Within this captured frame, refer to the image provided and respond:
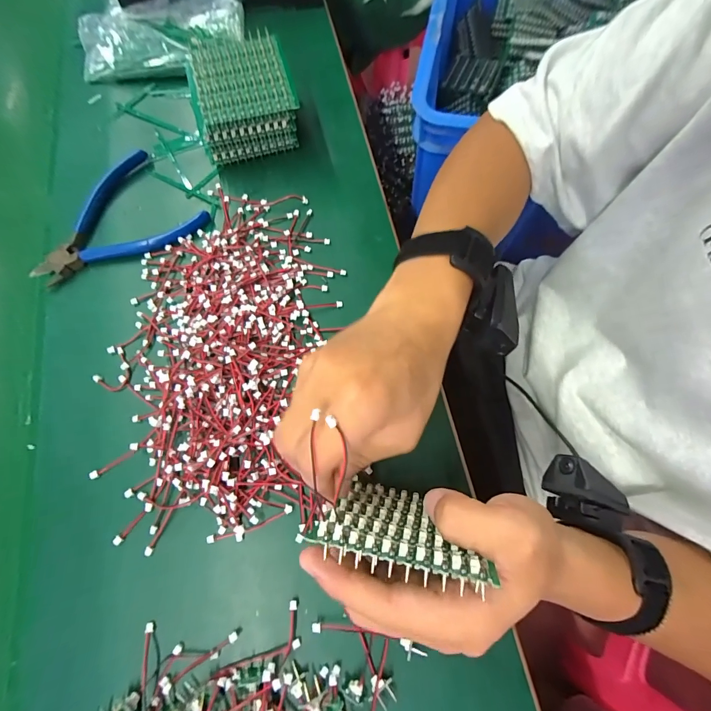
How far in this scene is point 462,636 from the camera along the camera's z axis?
15.2 centimetres

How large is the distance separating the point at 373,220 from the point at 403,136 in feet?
1.61

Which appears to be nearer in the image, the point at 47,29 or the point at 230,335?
the point at 230,335

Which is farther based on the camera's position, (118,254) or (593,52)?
(118,254)

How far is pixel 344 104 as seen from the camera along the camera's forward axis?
1.217ft

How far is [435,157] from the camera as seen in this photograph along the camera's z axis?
465mm

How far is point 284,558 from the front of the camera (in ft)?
0.78

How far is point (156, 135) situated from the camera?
35.8cm

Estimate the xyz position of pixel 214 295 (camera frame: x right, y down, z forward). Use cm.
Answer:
(-11.2, -4.8, 28.5)

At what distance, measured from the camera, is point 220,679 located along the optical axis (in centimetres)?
21.2

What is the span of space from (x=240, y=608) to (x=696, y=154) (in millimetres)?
386

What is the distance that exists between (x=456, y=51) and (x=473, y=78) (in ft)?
0.42

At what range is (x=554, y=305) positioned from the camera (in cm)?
36.8

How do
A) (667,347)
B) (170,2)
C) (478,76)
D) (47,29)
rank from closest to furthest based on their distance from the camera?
(667,347) → (170,2) → (478,76) → (47,29)

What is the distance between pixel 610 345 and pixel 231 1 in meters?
0.53

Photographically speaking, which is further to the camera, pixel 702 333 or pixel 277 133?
pixel 277 133

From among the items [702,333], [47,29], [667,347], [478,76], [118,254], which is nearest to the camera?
[702,333]

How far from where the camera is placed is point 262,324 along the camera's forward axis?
277 millimetres

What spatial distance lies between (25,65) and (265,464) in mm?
1607

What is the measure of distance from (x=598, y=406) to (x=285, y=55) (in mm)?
466

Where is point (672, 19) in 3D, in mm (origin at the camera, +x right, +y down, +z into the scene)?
(171, -182, 194)

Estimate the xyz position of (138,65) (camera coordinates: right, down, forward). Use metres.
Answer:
(-0.229, -0.306, 0.378)

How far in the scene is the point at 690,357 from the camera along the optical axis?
0.732 feet
